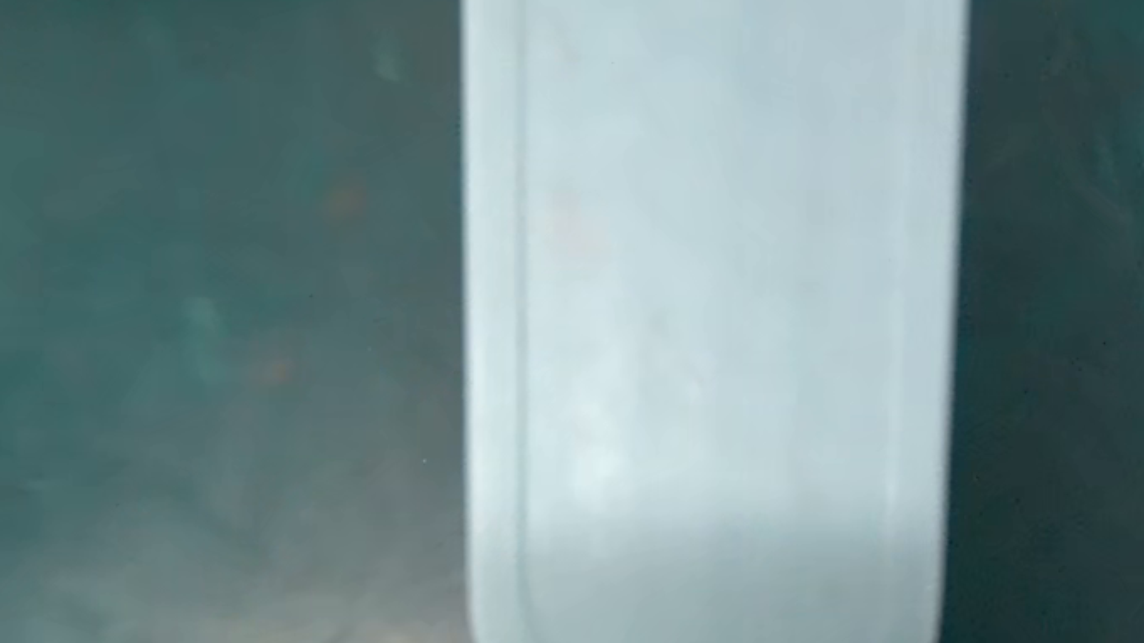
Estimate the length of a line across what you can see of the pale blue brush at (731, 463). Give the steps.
Real size ≈ 3.4 cm
Edge pixels: (464, 463), (946, 463)
Size in the image = 946 − 464 = 482 px
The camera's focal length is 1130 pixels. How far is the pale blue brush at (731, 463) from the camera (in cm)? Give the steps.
Depth = focal length × real size / size in the image = 1130 × 3.4 / 482 = 8.0 cm
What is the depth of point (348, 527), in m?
0.136
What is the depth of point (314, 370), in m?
0.138
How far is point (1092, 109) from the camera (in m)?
0.128
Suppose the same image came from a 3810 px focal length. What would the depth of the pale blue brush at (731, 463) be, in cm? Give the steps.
Depth = focal length × real size / size in the image = 3810 × 3.4 / 482 = 26.9 cm
